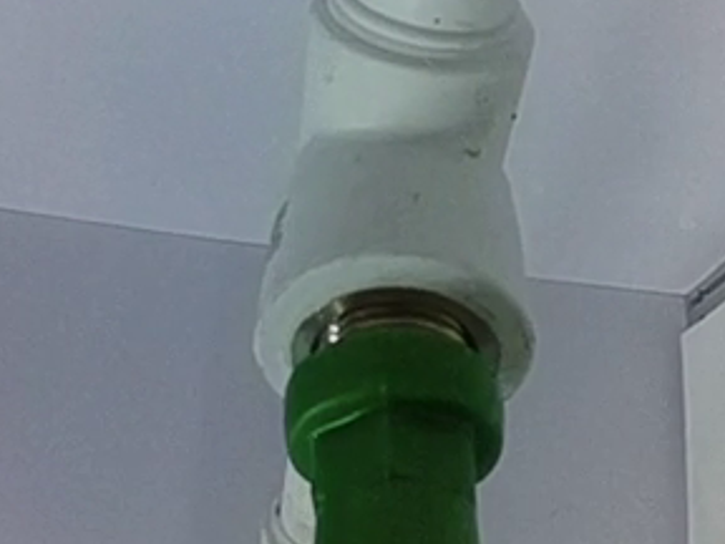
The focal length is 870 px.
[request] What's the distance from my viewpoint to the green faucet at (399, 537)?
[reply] 0.087 metres
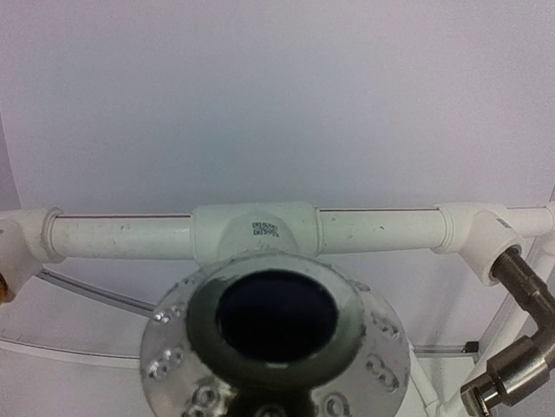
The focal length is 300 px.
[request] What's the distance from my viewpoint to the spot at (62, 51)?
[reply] 0.411 metres
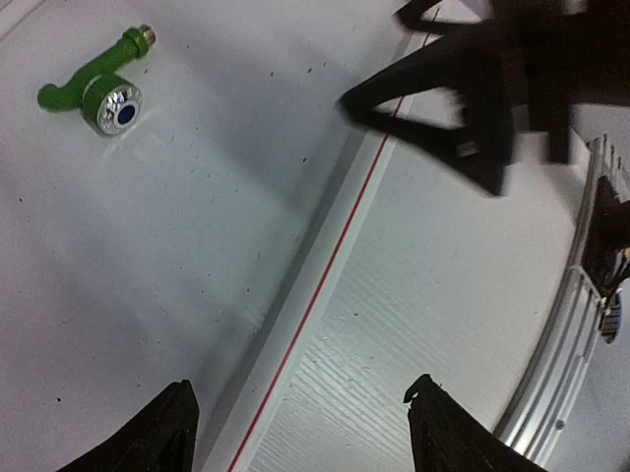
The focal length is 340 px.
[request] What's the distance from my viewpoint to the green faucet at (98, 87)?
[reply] 0.199 metres
